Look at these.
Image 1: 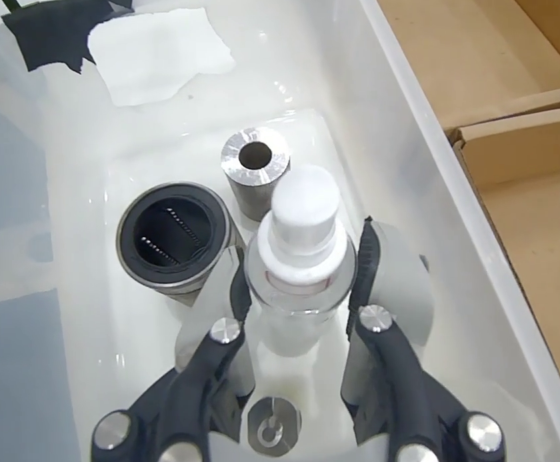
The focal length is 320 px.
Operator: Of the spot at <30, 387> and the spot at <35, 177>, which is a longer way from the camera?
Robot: spot at <35, 177>
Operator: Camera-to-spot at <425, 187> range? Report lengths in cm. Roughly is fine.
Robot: 13
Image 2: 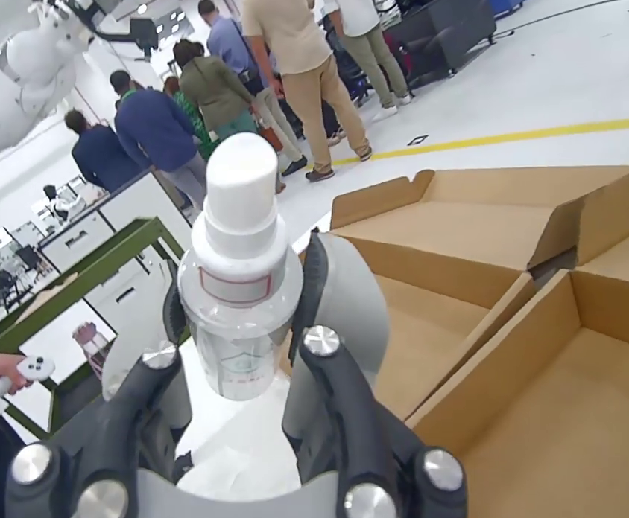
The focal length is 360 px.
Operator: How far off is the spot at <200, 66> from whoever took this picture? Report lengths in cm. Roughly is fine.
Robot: 303
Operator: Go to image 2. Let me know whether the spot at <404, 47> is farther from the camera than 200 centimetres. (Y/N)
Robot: Y
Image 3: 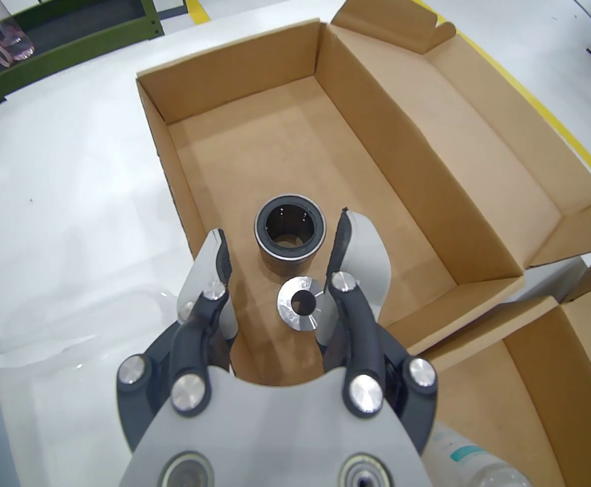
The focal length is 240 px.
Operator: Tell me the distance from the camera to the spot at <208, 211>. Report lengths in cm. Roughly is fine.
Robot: 24
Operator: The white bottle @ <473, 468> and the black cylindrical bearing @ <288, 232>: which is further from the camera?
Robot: black cylindrical bearing
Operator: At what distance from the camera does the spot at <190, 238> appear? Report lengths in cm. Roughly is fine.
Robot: 17
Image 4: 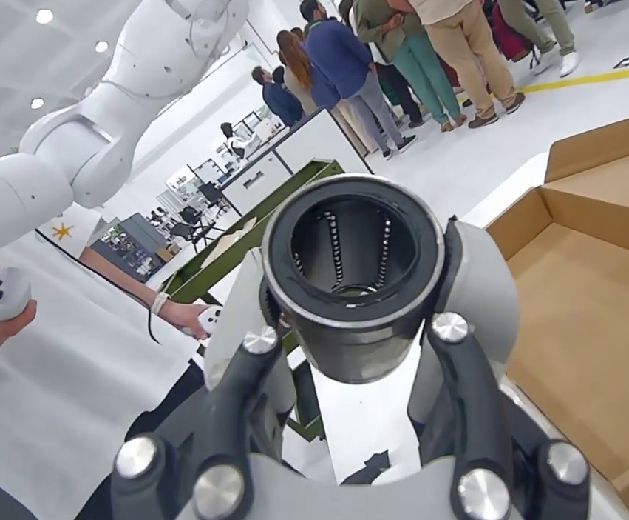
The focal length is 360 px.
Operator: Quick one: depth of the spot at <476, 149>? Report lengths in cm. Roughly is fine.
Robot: 246
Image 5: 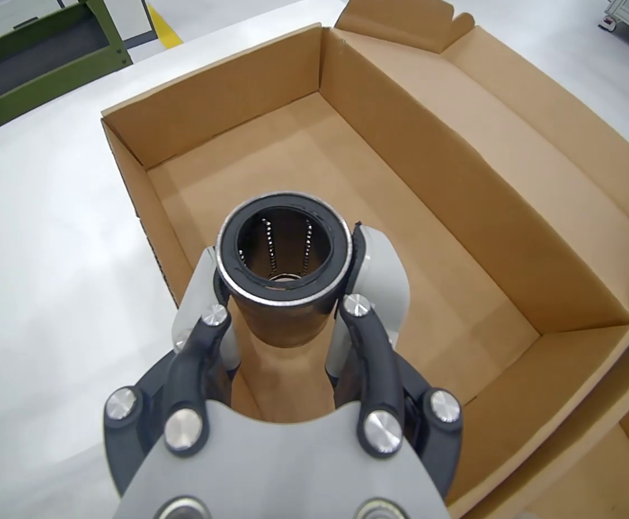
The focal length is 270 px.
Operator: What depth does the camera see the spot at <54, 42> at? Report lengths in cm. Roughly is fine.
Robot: 63
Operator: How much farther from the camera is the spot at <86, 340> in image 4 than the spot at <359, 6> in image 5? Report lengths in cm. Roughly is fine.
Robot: 41
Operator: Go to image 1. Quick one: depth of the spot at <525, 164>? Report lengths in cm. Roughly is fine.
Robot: 19
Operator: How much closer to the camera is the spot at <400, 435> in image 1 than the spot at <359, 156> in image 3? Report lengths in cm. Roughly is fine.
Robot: 21
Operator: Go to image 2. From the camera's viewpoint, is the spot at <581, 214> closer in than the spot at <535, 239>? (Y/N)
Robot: Y
